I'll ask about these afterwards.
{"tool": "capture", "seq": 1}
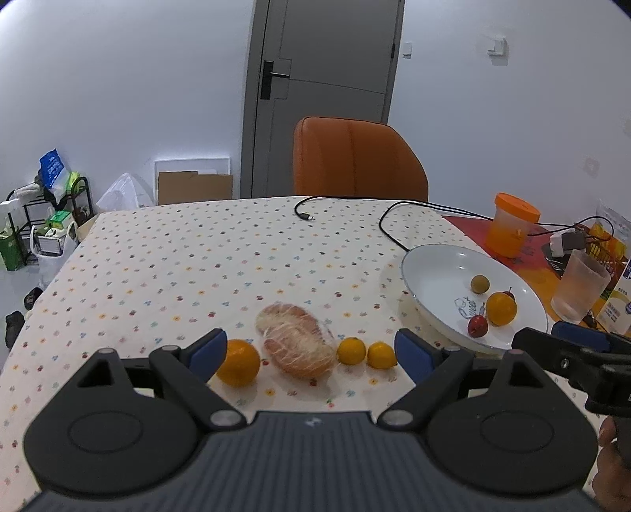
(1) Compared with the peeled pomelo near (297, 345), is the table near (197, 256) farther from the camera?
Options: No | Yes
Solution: Yes
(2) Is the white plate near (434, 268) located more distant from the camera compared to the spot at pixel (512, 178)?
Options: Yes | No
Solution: No
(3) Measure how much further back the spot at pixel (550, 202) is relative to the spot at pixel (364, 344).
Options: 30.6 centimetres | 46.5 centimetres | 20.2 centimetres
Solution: 46.5 centimetres
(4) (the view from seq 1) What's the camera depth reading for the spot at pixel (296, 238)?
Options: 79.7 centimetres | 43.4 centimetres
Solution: 43.4 centimetres
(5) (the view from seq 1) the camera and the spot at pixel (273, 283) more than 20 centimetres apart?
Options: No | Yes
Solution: Yes
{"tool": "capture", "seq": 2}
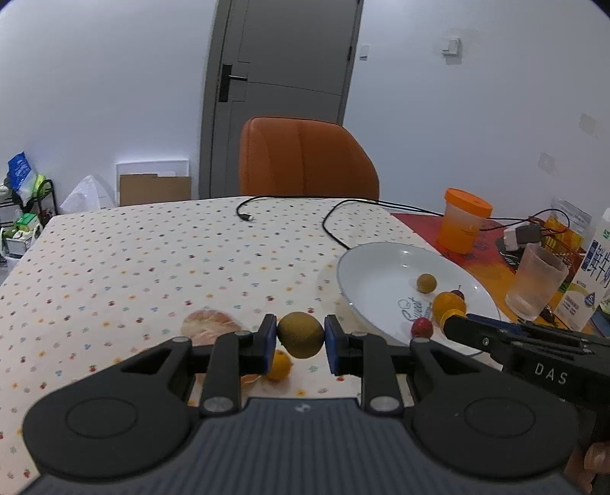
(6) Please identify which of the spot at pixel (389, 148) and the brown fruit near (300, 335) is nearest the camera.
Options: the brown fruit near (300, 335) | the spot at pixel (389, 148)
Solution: the brown fruit near (300, 335)
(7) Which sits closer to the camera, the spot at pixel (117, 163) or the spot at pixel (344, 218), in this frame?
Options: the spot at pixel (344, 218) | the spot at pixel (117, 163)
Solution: the spot at pixel (344, 218)
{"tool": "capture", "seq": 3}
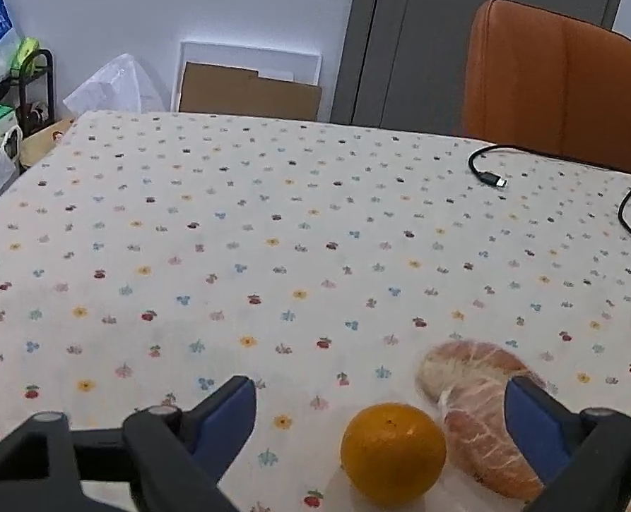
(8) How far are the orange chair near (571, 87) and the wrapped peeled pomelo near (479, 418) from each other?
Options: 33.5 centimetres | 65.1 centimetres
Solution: 65.1 centimetres
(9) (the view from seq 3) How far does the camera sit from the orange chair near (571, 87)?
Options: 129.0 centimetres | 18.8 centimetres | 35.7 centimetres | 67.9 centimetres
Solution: 67.9 centimetres
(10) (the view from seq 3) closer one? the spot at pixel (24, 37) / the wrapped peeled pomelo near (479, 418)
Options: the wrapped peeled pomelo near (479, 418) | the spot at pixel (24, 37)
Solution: the wrapped peeled pomelo near (479, 418)
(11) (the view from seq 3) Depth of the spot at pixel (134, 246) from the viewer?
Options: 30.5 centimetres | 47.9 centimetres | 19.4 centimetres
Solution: 30.5 centimetres
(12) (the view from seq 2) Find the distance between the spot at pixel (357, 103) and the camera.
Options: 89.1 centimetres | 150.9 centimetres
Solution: 150.9 centimetres
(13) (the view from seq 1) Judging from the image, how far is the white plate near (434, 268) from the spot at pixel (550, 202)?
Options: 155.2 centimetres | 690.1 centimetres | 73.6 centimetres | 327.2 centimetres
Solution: 73.6 centimetres
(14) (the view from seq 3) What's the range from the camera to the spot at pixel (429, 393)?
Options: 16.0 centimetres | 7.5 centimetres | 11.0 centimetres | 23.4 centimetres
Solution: 23.4 centimetres
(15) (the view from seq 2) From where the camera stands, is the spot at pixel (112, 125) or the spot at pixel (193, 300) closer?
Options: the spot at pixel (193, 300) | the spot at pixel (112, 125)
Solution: the spot at pixel (193, 300)
